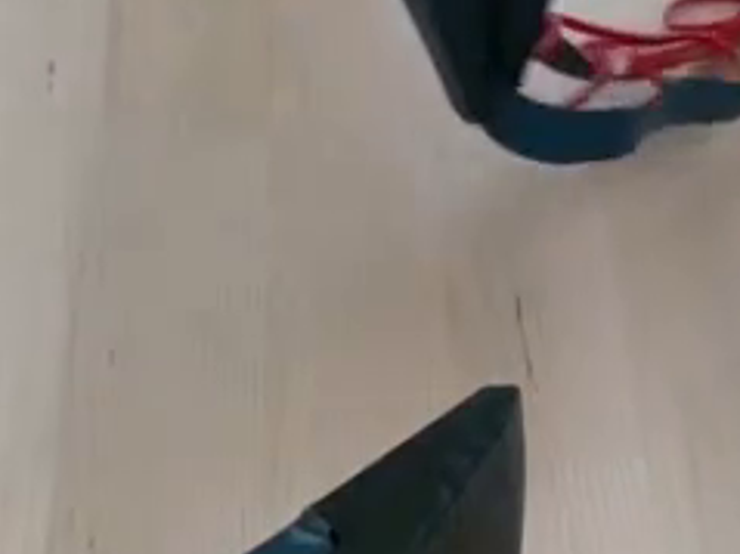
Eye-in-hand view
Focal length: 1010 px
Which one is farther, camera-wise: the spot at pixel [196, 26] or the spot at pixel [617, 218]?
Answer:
The spot at pixel [196, 26]
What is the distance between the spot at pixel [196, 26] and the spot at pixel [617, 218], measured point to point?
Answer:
14.1 cm
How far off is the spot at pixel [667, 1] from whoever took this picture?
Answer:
32.2 cm
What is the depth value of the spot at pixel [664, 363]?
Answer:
25.9 cm
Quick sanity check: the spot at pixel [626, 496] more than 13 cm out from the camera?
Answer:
Yes
